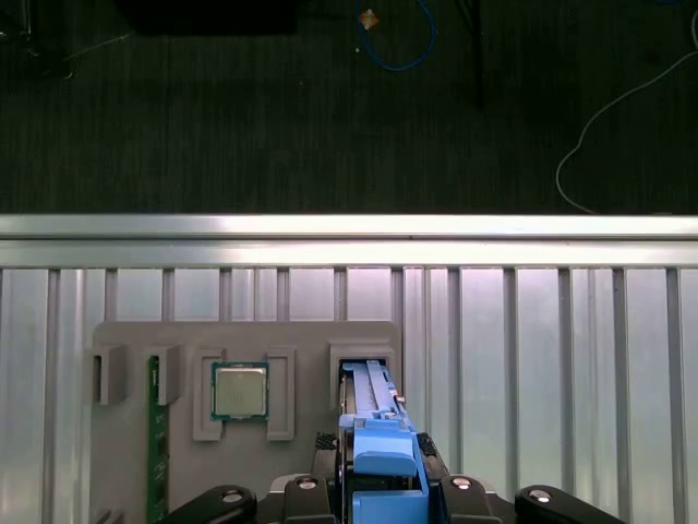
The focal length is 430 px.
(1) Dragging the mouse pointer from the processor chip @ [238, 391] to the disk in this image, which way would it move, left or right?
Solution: Right.
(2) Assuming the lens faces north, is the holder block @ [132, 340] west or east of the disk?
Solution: West.
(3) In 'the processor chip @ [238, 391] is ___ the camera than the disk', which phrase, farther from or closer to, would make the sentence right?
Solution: Farther from.
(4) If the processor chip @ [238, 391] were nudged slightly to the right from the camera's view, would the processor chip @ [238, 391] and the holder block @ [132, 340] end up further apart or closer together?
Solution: Further apart.
